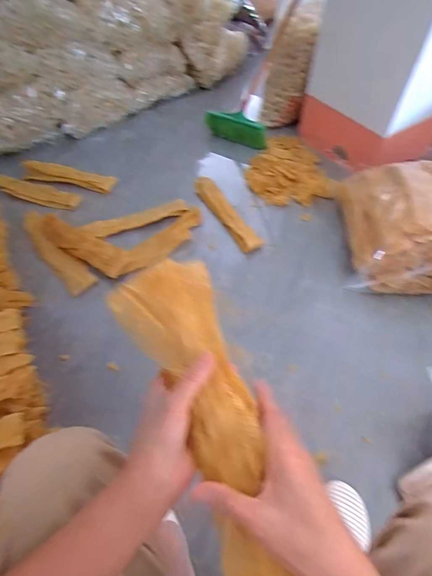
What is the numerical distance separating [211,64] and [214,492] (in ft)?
5.45

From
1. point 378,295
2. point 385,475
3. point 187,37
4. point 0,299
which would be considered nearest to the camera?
point 385,475

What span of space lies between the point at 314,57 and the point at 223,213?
2.127ft

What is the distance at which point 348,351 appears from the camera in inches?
32.57

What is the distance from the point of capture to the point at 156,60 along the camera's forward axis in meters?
1.31

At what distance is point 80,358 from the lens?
3.135 feet

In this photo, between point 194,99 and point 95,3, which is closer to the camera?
point 95,3

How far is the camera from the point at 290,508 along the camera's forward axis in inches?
9.35

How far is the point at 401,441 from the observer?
2.324 ft

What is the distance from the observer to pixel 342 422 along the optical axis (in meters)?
0.75

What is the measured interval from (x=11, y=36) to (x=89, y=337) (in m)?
1.01

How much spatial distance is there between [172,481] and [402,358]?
2.389ft

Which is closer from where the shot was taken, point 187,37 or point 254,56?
point 187,37

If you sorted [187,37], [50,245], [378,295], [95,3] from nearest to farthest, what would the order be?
[378,295]
[50,245]
[95,3]
[187,37]

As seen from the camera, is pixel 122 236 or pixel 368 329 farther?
pixel 122 236

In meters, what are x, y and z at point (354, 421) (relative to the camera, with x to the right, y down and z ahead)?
(0.320, 0.309, 0.747)

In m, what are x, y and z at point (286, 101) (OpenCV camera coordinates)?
(0.278, -0.733, 1.270)

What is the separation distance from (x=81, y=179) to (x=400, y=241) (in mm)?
1005

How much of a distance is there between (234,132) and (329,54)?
1.323 ft

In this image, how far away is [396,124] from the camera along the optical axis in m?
1.04

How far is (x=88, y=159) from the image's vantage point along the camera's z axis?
109.1 cm

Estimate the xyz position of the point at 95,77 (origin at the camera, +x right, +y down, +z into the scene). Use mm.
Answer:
(-459, -800, 1233)

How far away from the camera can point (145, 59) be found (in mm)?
1273
